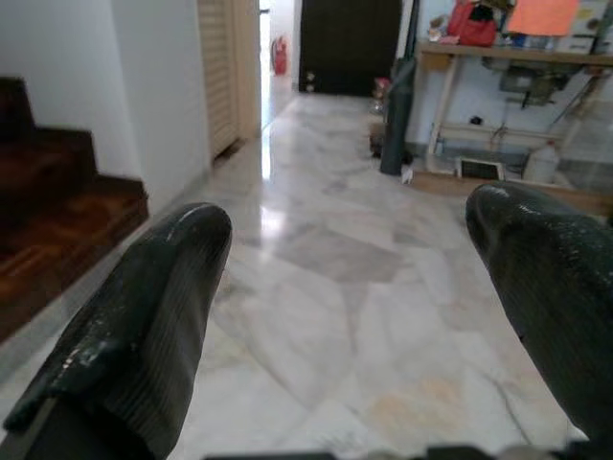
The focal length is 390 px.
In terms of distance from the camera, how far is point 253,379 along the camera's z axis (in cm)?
104.5

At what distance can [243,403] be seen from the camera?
98.2cm

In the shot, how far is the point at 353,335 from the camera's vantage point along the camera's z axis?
1207mm

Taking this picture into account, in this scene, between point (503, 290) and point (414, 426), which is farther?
point (414, 426)

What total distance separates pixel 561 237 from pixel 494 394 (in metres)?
1.185

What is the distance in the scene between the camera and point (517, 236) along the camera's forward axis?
0.080 meters

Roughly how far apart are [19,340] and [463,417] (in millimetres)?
1187

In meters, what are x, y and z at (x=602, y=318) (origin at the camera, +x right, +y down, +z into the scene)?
(0.046, 0.014, 0.060)

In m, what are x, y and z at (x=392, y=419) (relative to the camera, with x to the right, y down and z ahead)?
(0.218, 0.492, 0.976)

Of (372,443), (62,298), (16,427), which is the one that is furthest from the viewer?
(62,298)

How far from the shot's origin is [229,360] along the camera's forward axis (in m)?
1.093

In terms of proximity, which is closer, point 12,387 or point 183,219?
point 183,219

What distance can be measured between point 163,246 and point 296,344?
3.757ft

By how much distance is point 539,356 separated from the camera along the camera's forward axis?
0.256 ft

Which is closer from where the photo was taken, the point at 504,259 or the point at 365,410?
the point at 504,259

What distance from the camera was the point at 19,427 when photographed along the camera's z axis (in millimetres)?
70

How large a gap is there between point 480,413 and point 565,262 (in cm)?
113.0

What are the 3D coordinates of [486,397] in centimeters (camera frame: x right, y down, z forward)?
(49.0, 46.7, 104.3)

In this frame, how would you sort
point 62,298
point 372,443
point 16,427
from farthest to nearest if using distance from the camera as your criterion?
1. point 62,298
2. point 372,443
3. point 16,427

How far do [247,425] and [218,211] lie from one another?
3.192 ft

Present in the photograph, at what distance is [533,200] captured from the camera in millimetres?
81

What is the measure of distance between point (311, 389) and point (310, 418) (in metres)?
0.081

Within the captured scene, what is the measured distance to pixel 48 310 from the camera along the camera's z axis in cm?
110.3
